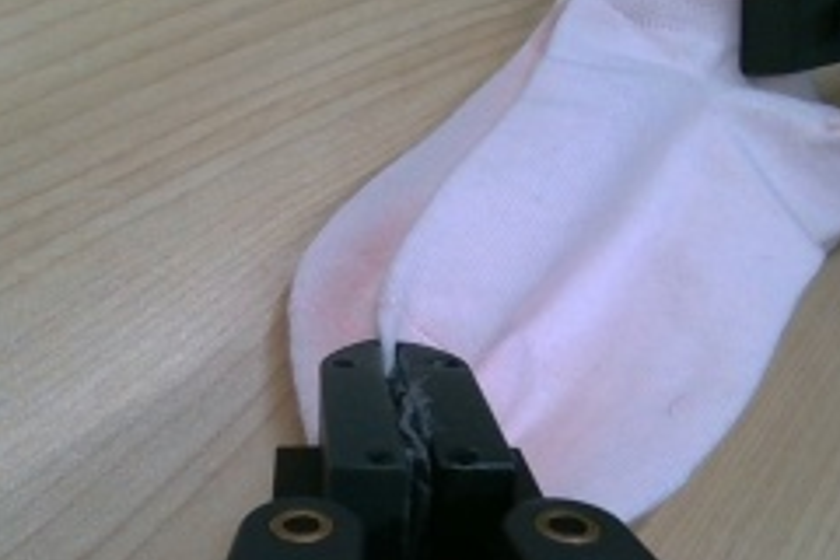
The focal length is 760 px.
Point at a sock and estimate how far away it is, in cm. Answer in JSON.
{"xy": [593, 236], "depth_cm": 15.5}
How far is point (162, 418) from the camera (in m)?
0.116
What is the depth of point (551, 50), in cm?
17.9
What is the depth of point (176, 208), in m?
0.134
